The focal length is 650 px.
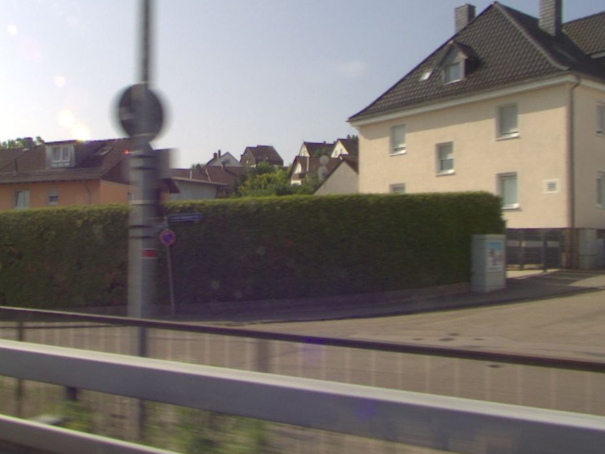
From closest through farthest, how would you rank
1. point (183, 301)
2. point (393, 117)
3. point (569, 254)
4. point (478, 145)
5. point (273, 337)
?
point (273, 337), point (183, 301), point (569, 254), point (478, 145), point (393, 117)

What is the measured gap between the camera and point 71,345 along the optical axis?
45.3ft

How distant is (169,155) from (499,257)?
18.2 meters

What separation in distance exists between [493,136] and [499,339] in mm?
17335

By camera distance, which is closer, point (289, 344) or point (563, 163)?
point (289, 344)

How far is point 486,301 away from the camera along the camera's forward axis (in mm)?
19340

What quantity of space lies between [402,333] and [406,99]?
64.7 feet

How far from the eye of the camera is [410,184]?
31.3 metres

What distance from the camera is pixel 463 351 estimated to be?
11295 millimetres

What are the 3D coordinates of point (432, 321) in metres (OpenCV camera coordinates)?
(2.88, 2.08, 15.41)

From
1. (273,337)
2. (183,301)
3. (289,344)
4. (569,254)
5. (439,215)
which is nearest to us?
(289,344)

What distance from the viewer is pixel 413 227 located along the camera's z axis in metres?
19.8

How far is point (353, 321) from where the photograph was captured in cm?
1657

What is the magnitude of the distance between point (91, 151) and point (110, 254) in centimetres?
2273

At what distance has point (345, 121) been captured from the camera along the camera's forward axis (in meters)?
33.8

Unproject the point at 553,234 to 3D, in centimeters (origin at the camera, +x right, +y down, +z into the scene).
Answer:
(902, 26, 2560)

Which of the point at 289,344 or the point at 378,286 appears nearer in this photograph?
the point at 289,344

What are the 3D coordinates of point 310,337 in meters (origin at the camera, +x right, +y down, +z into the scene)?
(0.12, 2.25, 13.88)

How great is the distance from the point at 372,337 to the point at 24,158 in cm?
3495

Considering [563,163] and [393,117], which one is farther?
[393,117]

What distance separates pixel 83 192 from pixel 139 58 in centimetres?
3476

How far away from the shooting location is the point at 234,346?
42.7 feet

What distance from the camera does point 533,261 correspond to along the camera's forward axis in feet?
80.4
